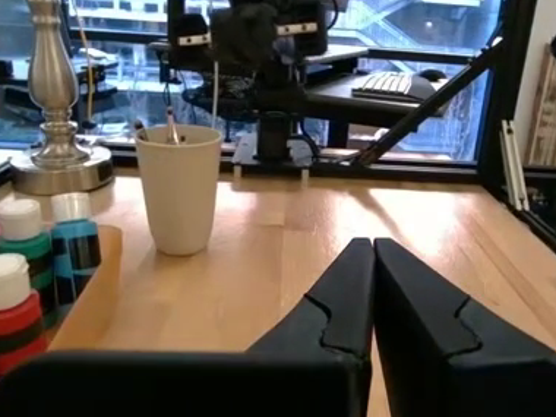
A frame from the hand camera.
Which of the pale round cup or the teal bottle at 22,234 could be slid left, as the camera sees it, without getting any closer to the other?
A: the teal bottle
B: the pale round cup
A

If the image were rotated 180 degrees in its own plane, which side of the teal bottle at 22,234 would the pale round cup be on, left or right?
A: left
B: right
A

